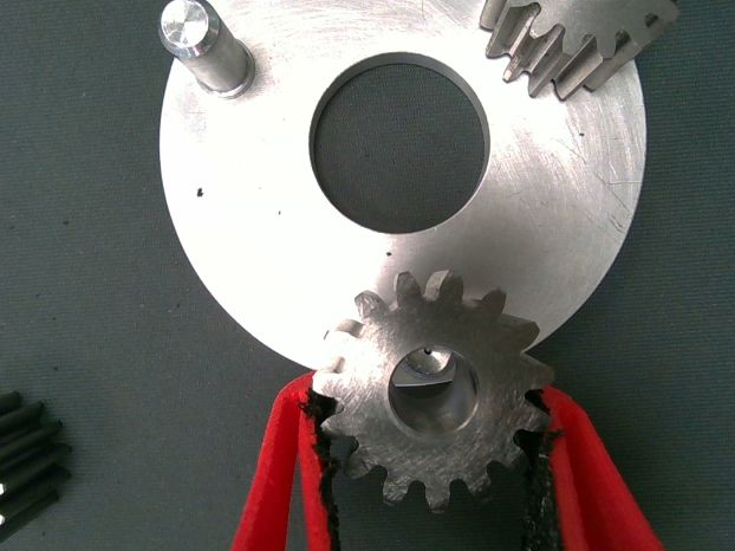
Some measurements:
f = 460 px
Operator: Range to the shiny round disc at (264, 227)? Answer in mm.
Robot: Around 131 mm.
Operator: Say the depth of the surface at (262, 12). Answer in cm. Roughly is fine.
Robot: Depth: 13 cm.
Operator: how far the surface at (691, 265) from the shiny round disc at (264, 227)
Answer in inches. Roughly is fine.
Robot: That's roughly 5 in.
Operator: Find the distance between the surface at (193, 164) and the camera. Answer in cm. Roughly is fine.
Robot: Maybe 13 cm.
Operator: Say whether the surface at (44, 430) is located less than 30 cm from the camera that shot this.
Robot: Yep
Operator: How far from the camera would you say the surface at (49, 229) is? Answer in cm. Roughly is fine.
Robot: The depth is 14 cm.
